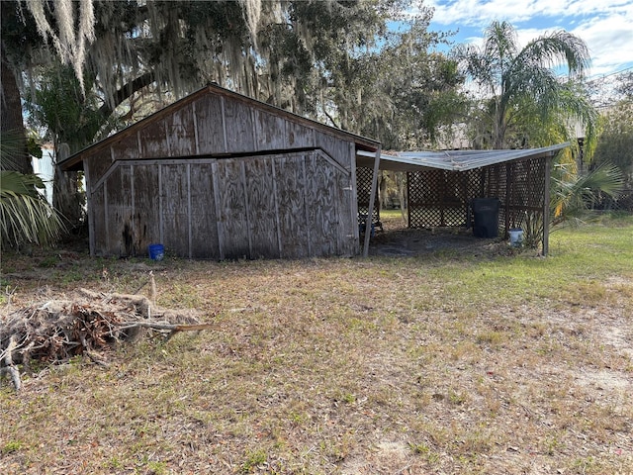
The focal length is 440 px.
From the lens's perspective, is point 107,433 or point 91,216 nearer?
point 107,433

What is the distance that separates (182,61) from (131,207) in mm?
3568

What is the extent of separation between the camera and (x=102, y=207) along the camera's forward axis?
316 inches

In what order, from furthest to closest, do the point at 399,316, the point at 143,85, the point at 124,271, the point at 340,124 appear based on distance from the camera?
the point at 340,124, the point at 143,85, the point at 124,271, the point at 399,316

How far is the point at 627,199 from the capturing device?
14.2 meters

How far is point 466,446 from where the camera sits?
236 cm

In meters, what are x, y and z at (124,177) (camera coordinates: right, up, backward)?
(-3.46, 1.08, -7.89)

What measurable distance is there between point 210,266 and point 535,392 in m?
5.21

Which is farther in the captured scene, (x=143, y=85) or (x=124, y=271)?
(x=143, y=85)

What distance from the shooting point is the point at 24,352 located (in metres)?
3.29

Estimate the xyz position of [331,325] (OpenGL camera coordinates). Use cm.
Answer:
(15, -83, -419)

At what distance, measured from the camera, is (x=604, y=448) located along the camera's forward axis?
2.33 meters

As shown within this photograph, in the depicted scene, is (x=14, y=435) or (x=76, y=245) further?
(x=76, y=245)

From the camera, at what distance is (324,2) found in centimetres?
929

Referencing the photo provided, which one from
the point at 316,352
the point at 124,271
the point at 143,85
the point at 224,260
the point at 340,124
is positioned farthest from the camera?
the point at 340,124

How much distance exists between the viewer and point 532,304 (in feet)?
15.8

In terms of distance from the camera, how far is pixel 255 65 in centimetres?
1027

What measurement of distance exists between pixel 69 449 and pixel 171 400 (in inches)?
24.6

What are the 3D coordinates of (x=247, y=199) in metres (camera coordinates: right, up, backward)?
(-1.21, 0.67, -7.71)

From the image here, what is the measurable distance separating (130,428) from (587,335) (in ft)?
12.4

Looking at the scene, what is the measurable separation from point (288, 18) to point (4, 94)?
19.0 ft

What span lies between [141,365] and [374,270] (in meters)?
3.92

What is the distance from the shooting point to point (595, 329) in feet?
13.4
